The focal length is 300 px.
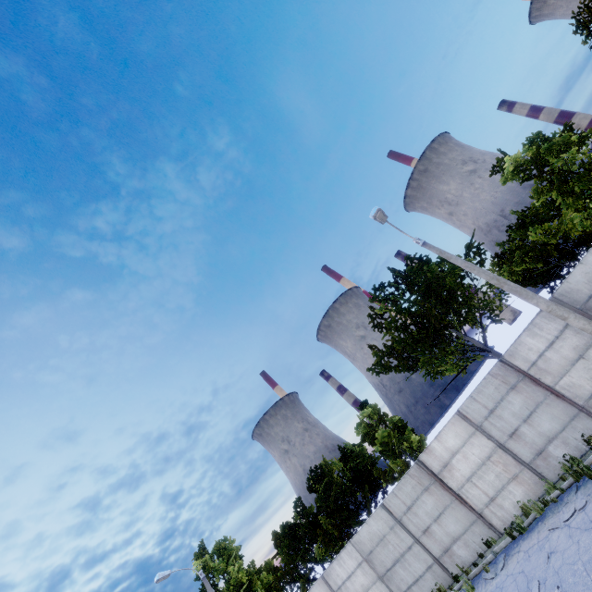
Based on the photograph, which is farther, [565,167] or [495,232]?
[495,232]

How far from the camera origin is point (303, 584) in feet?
62.2

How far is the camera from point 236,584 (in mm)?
21203

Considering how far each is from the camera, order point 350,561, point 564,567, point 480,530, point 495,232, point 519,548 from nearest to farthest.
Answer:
point 564,567 → point 519,548 → point 480,530 → point 350,561 → point 495,232

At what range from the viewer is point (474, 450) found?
12250mm

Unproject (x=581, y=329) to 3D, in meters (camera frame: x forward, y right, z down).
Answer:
(9.75, 9.40, 1.11)

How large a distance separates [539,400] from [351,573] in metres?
12.3

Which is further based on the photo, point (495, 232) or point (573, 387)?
point (495, 232)

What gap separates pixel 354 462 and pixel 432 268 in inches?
555

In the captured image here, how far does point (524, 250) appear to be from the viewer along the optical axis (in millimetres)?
14984

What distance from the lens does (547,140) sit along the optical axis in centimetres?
1314

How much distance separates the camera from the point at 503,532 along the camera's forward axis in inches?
456

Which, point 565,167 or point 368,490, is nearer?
point 565,167

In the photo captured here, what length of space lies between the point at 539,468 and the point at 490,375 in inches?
141

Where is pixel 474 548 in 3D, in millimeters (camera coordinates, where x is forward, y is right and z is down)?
(12047, 7247, 10296)

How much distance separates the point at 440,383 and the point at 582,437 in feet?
237

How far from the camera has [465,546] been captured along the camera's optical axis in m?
12.2

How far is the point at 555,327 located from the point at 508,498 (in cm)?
687

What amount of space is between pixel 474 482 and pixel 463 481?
37 centimetres

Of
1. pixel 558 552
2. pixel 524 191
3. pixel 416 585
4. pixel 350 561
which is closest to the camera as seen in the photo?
pixel 558 552

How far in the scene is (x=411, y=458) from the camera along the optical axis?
18.6m

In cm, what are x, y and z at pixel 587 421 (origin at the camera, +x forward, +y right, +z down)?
(1048, 1033, 444)

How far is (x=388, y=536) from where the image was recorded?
543 inches
